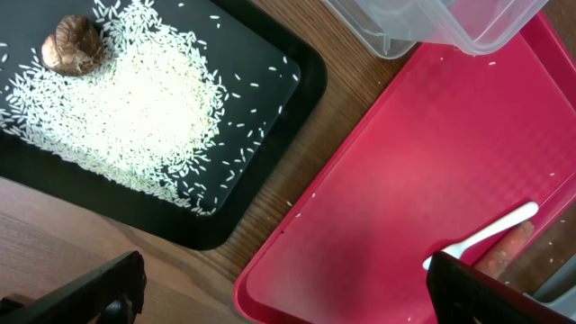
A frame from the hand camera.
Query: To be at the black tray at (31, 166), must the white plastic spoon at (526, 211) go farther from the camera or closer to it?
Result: closer
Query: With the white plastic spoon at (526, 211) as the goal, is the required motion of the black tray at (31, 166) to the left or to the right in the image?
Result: right
